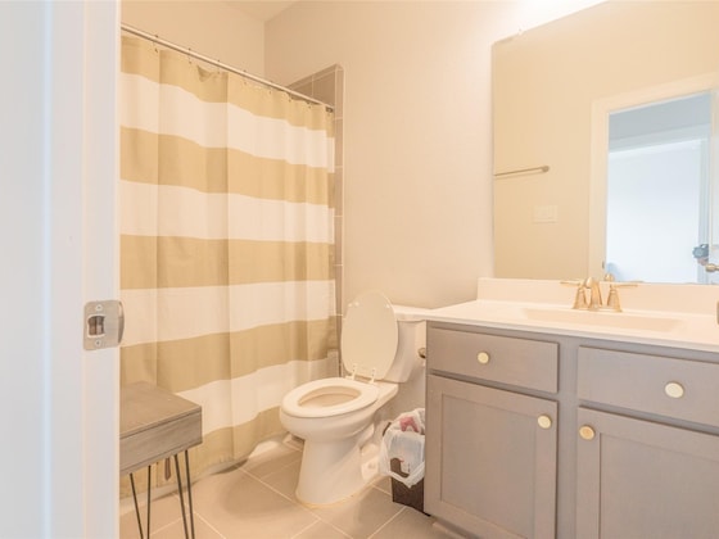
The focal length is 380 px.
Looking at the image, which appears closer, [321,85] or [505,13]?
[505,13]

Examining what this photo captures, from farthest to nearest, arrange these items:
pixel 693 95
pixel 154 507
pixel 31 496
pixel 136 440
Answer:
1. pixel 154 507
2. pixel 693 95
3. pixel 136 440
4. pixel 31 496

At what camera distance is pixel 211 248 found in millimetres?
1722

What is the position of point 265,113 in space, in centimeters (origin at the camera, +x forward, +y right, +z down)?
(193, -48, -79)

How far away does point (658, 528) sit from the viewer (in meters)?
0.93

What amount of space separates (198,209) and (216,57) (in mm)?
1241

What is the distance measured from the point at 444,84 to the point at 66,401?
1845mm

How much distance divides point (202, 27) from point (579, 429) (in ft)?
8.78

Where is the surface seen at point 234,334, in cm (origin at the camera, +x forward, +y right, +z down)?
(178, -58, 30)

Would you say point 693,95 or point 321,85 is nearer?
point 693,95

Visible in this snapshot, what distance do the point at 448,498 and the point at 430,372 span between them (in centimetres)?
42

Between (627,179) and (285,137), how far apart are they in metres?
1.53

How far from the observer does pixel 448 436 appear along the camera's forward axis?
129 centimetres

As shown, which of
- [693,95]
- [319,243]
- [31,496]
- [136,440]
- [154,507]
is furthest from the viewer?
[319,243]

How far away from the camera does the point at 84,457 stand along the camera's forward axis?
0.41 meters

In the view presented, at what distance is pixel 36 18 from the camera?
1.23 ft

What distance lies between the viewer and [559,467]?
1077mm

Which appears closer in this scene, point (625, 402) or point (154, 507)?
point (625, 402)

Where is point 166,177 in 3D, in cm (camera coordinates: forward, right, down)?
(157, -79, -37)

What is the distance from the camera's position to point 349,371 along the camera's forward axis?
1897mm

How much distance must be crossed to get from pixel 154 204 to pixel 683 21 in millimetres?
1988

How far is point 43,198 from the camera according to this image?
376 millimetres

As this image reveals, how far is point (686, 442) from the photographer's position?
889 millimetres
